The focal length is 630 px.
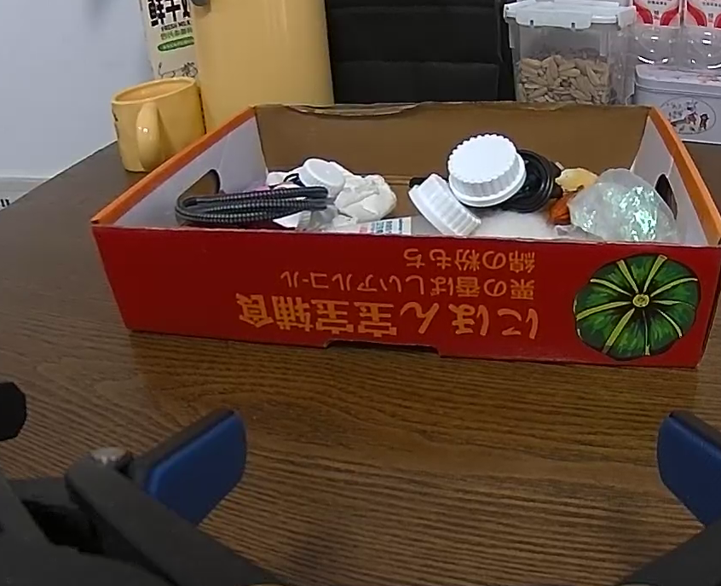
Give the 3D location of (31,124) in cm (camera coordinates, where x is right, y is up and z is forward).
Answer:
(-67.0, 32.2, 111.9)

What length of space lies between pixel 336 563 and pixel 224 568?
0.569ft

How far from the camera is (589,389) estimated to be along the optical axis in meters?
0.284

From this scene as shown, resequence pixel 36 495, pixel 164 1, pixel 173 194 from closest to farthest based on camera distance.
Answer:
pixel 36 495 < pixel 173 194 < pixel 164 1

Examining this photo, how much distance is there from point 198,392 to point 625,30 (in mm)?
535

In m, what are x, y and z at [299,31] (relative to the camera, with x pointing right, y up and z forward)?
(-0.066, 0.255, 0.585)

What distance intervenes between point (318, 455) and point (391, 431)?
35 millimetres

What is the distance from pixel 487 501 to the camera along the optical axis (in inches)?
9.42

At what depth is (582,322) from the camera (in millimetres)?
284

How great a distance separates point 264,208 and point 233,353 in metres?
0.080

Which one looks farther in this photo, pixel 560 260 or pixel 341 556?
pixel 560 260

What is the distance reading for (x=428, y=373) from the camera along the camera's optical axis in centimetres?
31.0

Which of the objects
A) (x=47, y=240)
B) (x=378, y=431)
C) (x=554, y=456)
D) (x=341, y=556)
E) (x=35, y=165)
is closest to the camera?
(x=341, y=556)

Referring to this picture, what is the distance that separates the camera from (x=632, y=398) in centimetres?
27.5

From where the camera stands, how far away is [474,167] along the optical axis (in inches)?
12.80

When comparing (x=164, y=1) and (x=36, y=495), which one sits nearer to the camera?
(x=36, y=495)

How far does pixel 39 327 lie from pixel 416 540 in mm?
295

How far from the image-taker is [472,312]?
0.975ft

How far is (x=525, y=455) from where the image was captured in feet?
0.843

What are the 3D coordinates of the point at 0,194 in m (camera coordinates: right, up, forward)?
(-0.827, 0.210, 1.262)

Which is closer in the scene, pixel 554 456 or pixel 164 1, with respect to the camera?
pixel 554 456

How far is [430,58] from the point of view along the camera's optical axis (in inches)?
25.65

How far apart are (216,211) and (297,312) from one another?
74 mm
